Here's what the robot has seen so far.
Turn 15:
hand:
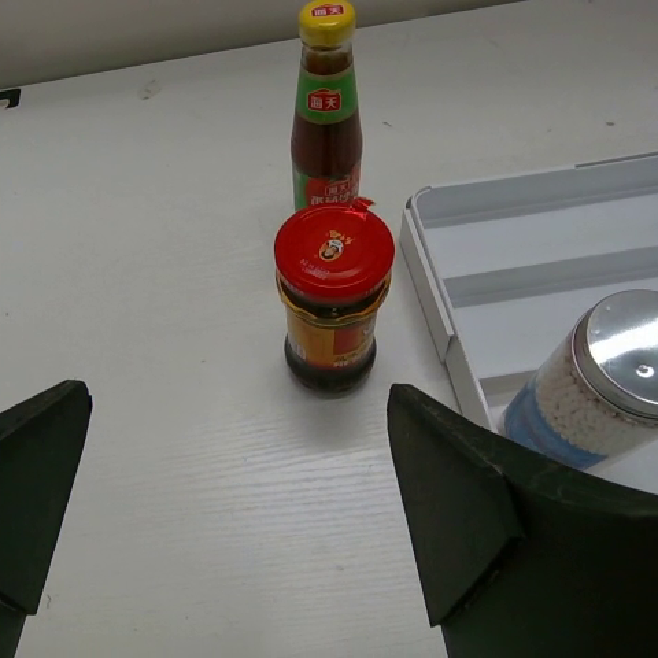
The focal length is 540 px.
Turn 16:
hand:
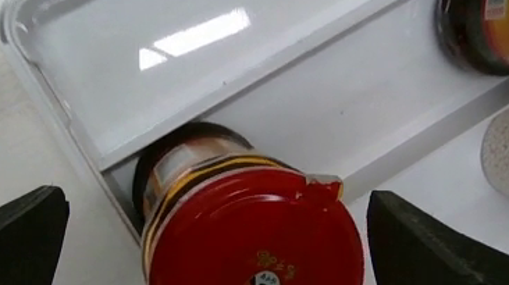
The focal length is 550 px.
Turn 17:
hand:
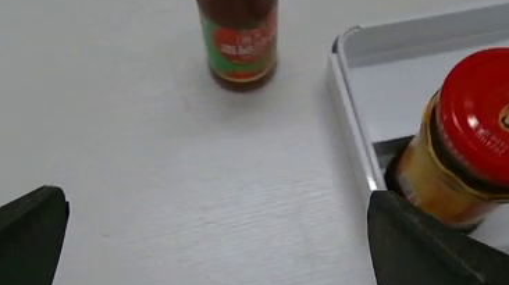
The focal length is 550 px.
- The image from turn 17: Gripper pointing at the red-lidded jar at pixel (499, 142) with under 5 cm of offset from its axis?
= no
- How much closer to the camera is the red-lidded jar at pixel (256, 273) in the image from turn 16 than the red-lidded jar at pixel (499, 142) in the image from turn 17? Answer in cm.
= 7.3
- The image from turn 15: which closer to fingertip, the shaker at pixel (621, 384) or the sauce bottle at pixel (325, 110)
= shaker
